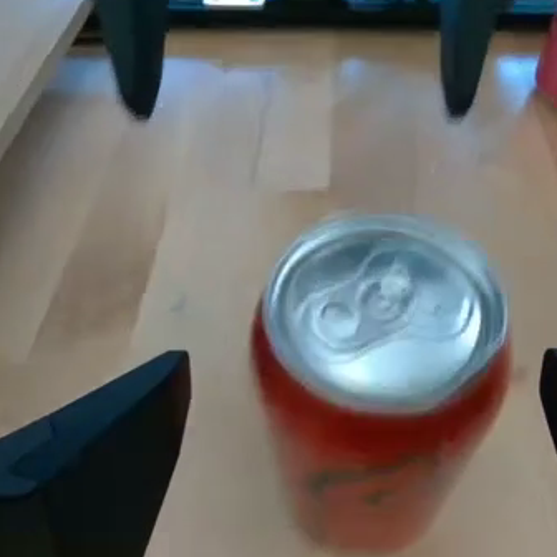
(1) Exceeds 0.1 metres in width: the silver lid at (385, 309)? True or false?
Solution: False.
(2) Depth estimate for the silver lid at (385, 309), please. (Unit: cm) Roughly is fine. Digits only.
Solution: 12
